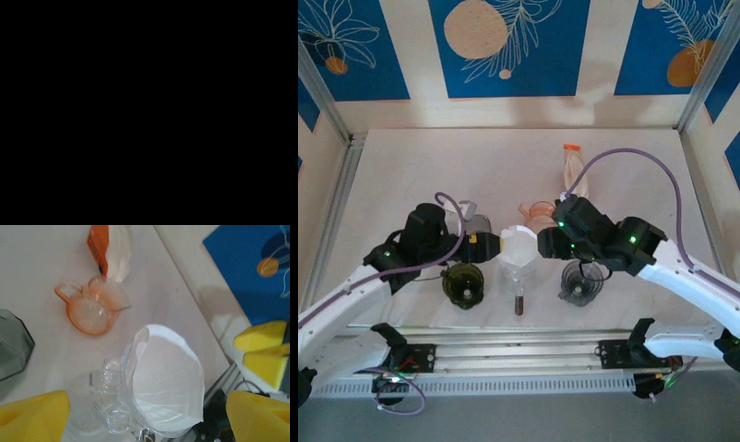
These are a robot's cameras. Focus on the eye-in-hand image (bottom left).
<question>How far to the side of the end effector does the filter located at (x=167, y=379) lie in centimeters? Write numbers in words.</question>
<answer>right two centimetres</answer>
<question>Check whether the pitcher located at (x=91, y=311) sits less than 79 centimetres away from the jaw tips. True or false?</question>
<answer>true</answer>
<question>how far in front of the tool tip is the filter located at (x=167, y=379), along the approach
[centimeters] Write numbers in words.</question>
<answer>nine centimetres</answer>
